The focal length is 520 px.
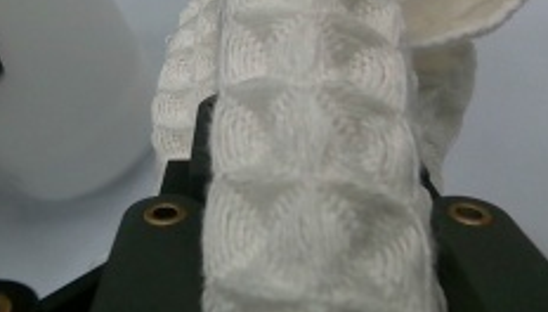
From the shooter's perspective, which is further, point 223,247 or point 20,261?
point 20,261

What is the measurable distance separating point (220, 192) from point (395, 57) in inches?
1.25

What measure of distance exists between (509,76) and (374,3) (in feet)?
0.524

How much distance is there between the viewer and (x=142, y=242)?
0.241 feet

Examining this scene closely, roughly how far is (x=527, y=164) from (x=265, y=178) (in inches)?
6.10

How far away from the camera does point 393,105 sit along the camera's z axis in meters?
0.071

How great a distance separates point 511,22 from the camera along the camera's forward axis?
231 mm

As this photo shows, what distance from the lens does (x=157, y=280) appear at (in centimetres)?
6.6

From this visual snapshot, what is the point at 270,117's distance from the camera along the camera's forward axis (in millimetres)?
68

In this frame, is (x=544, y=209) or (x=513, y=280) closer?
(x=513, y=280)

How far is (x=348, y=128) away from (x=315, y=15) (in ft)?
0.057

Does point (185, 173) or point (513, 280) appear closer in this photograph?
point (513, 280)

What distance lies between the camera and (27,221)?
24.3cm

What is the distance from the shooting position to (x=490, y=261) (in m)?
0.071

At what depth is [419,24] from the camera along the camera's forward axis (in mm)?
105

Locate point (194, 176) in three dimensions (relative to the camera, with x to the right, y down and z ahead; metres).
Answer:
(-0.014, 0.003, 0.089)

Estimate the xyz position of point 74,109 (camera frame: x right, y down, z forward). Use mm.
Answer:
(-74, -17, 187)

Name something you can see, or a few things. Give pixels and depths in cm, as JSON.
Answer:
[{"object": "cloth", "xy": [336, 1], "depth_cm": 7.4}]
